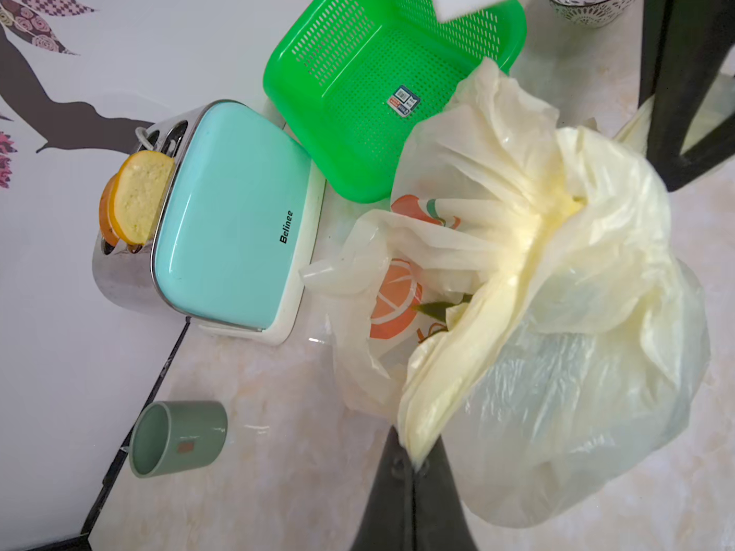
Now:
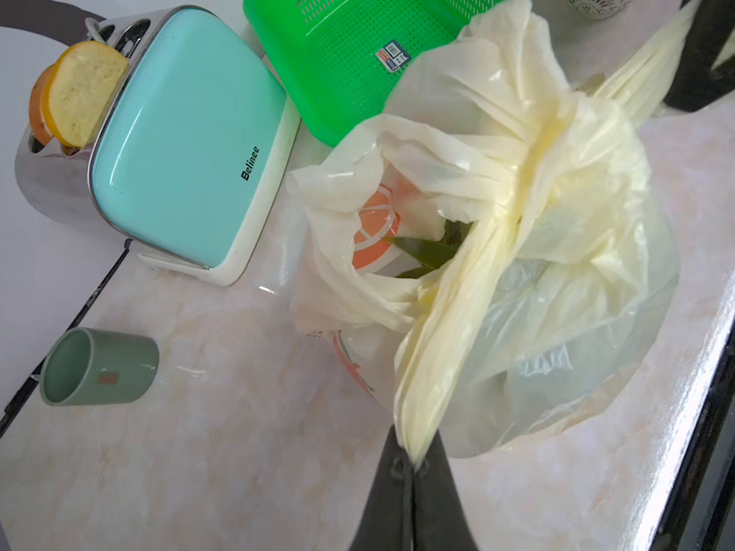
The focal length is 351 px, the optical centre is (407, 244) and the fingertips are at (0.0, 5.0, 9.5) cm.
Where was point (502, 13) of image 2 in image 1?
[477, 80]
